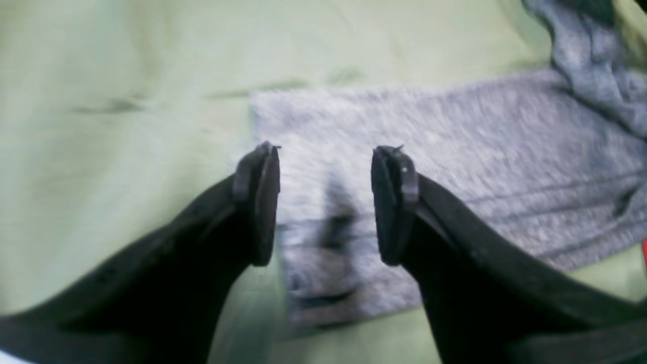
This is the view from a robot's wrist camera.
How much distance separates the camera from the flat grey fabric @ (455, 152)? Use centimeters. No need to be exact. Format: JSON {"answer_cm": 20}
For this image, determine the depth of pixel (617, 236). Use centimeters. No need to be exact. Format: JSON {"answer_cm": 21}
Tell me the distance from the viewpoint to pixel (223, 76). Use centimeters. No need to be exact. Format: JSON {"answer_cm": 20}
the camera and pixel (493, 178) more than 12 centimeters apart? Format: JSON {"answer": true}
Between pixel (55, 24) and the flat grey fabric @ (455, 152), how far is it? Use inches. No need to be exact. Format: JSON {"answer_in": 12}
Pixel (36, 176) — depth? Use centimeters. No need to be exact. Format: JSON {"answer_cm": 16}
